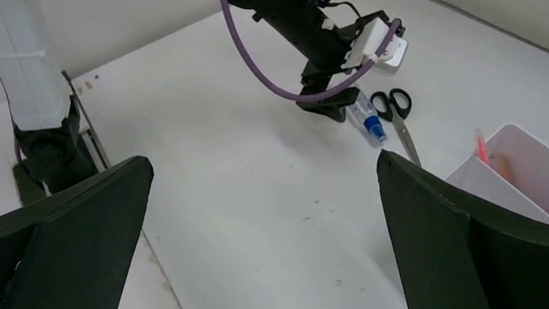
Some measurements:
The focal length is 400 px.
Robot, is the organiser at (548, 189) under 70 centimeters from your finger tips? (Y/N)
Y
